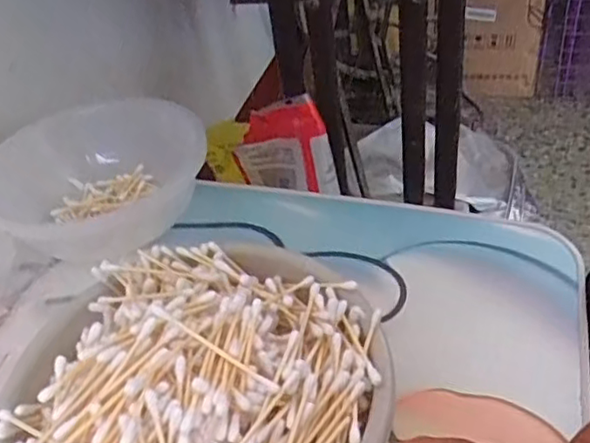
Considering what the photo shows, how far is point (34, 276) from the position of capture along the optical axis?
0.47 m

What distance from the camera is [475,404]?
35.7 centimetres

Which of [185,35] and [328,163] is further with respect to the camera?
[185,35]

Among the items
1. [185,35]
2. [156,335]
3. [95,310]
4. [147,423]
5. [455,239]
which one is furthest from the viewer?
[185,35]

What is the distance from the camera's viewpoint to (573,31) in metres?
1.42

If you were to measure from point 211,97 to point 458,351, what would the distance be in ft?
2.83

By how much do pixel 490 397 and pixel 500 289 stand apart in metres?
0.09

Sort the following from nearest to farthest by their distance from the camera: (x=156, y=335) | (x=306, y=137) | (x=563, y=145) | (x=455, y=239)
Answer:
(x=156, y=335) < (x=455, y=239) < (x=306, y=137) < (x=563, y=145)

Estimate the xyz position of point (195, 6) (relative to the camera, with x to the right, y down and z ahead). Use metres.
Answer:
(-0.155, -0.337, 0.989)

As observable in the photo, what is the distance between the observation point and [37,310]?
453mm

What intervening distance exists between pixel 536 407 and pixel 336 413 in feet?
0.45

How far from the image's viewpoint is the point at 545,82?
1.50 m

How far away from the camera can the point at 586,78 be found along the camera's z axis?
1497 millimetres

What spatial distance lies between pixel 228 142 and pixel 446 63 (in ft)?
1.15

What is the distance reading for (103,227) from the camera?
450mm

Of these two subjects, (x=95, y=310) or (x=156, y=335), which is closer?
(x=156, y=335)

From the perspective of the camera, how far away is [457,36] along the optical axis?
0.76 metres

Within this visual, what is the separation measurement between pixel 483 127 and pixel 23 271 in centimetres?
118.2

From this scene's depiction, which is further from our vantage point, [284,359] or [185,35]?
[185,35]

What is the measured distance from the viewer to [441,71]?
0.83 metres

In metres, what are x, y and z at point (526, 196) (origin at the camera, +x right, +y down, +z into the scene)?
(0.470, -0.050, 1.245)

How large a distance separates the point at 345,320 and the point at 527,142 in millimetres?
1210

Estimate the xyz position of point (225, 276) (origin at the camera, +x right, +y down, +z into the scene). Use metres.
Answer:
(-0.038, 0.030, 0.342)
